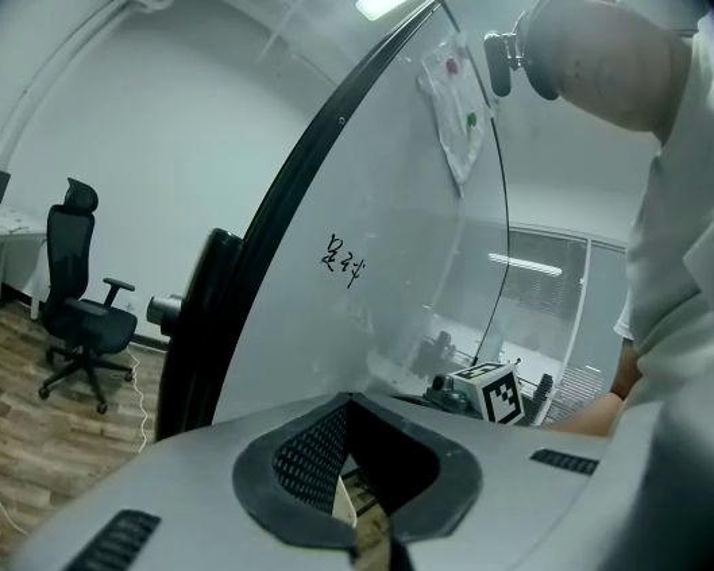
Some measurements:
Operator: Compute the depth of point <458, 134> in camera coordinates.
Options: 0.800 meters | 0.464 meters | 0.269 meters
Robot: 0.269 meters
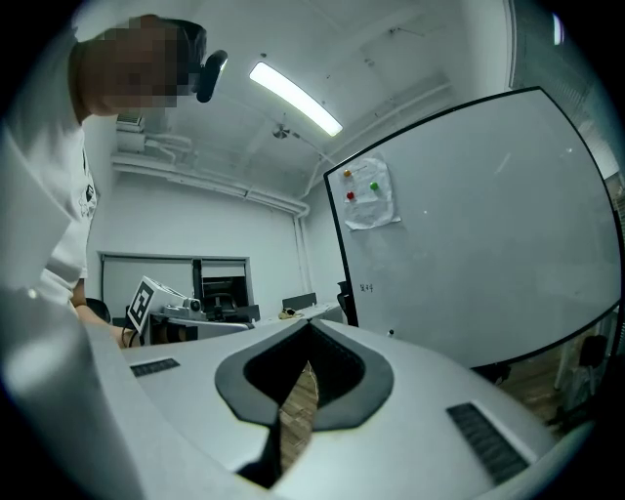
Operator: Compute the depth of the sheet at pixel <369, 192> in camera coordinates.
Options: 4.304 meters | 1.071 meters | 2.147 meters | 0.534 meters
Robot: 0.534 meters
